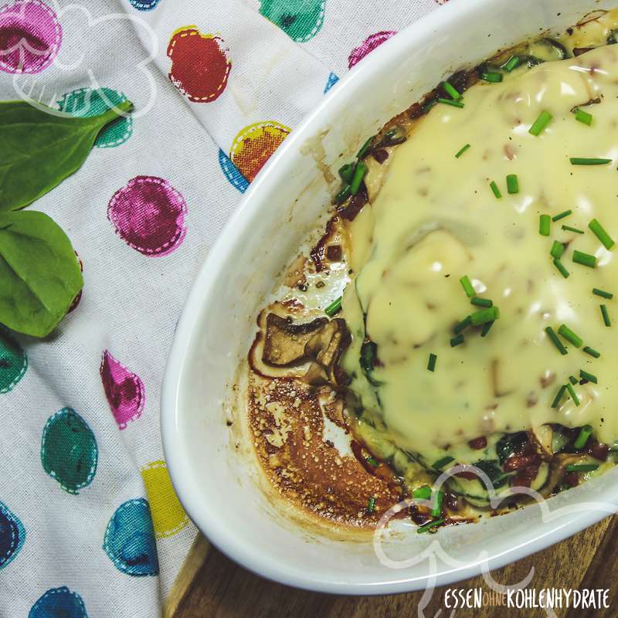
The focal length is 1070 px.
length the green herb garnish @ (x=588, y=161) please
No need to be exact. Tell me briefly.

It measures roughly 13 mm.

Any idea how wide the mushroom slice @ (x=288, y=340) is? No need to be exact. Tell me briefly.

25 mm wide.

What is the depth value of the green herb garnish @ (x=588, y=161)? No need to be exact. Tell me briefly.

323 mm.

